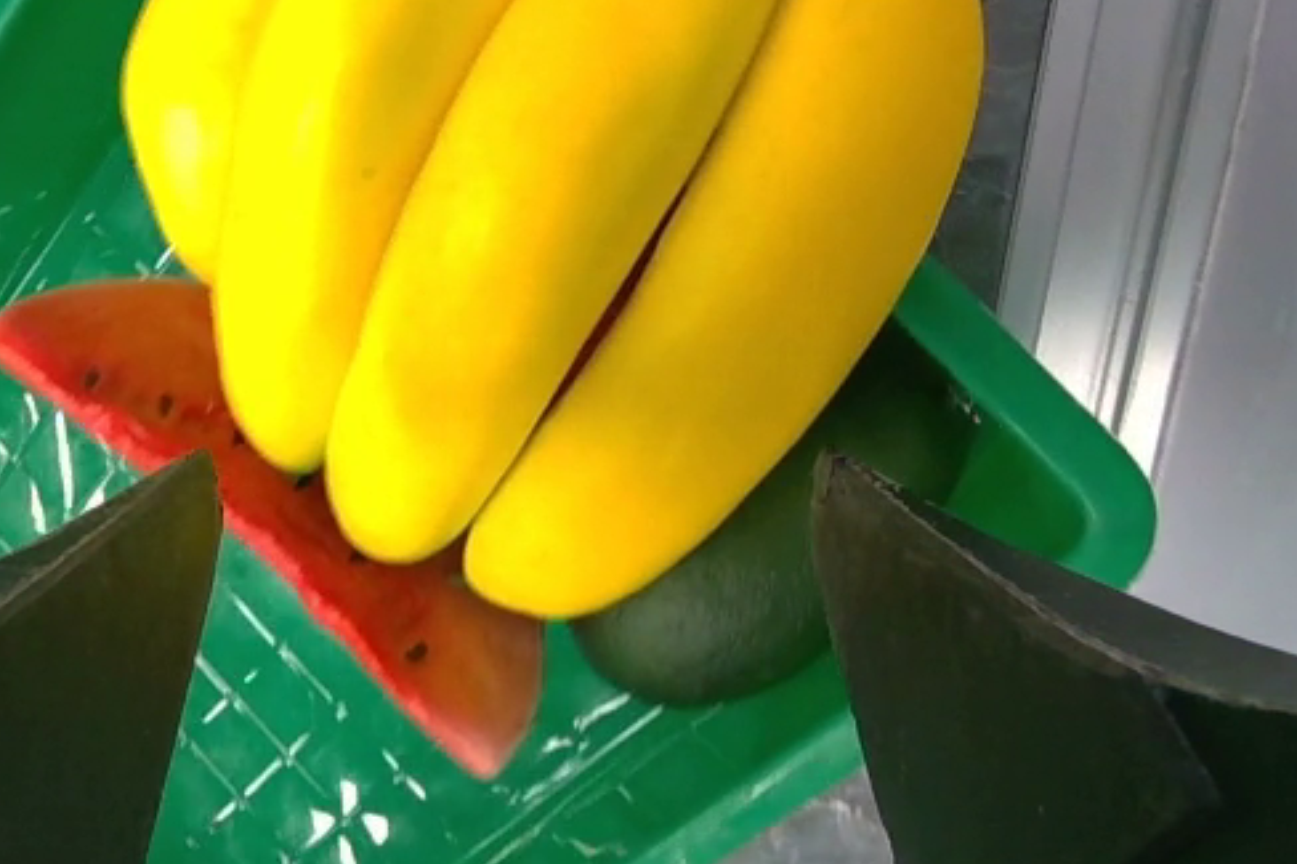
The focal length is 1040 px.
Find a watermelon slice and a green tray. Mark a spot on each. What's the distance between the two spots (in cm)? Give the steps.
Watermelon slice: at (115, 352), depth ~ 24.1 cm
Green tray: at (322, 844), depth ~ 32.6 cm
Gap across the image ~ 15.9 cm
Depth gap = 32.6 - 24.1 = 8.5 cm
Straight-line distance = sqrt(gap across the image**2 + depth gap**2) = sqrt(15.9**2 + 8.5**2) = 18.0 cm
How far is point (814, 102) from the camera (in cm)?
15.1
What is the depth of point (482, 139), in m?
0.157
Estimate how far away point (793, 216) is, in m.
0.153
